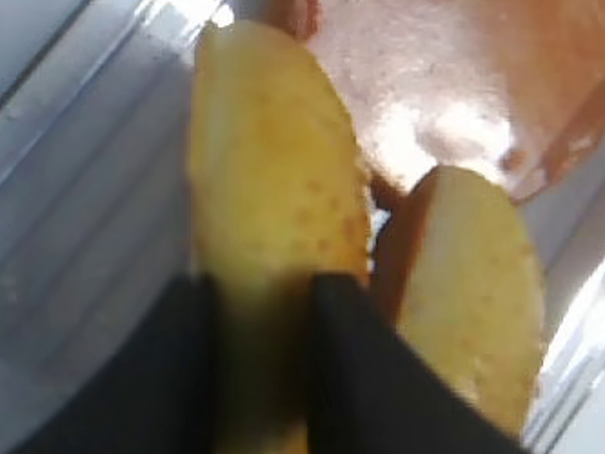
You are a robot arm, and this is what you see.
What's the distance to pixel 340,62 from the camera position?
A: 0.407 meters
B: 0.191 meters
B

How far apart, point to point, are pixel 88,142 and pixel 24,267?
A: 0.015 meters
B: 0.031 meters
B

What's the depth of pixel 186,375 in this frame?
A: 0.091 meters
B: 0.043 meters
A

What is the distance between pixel 340,62 and pixel 186,375, measured point to point?
A: 0.074 meters
B: 0.113 meters
B

Estimate, in the real 3D scene, the distance from pixel 102,167 to pixel 77,171. Give it in m.
0.006 meters.

How far away from the viewer does pixel 75,262 sit?
A: 0.199 meters
B: 0.113 meters
A

Please report the distance between the lens and pixel 24,267.
A: 0.195 meters
B: 0.101 meters
A

